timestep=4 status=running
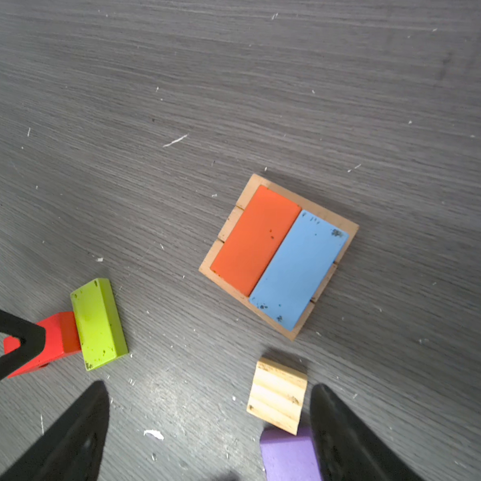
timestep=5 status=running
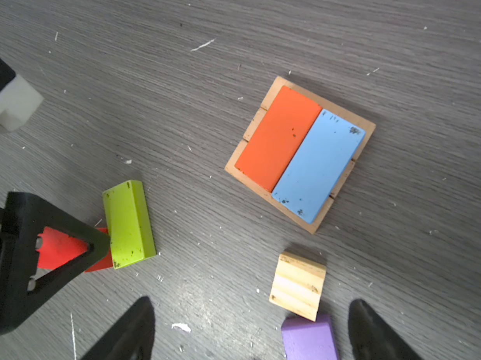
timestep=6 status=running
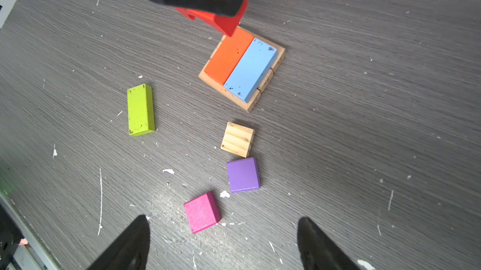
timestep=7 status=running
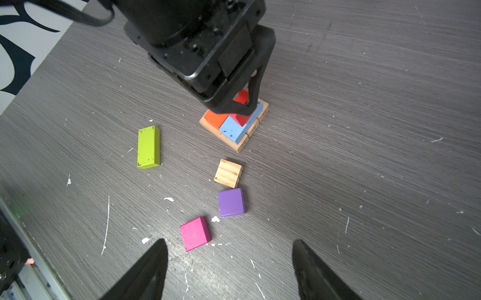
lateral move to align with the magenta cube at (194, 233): Left by 0.042 m.
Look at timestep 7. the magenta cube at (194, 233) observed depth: 0.209 m.
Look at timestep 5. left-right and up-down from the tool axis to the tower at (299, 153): Right by 0.030 m, then up by 0.020 m.
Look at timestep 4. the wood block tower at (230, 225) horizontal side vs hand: Right.
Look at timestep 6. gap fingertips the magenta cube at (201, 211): 0.125 m.
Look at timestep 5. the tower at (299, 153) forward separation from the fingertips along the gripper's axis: 0.082 m.
